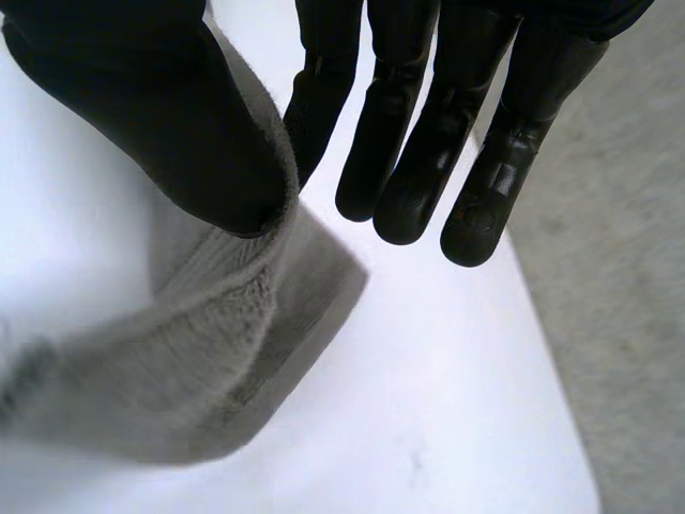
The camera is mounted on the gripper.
1. Where in the image can you see the table? It may not be in the frame, in which case answer skip.
<450, 419>
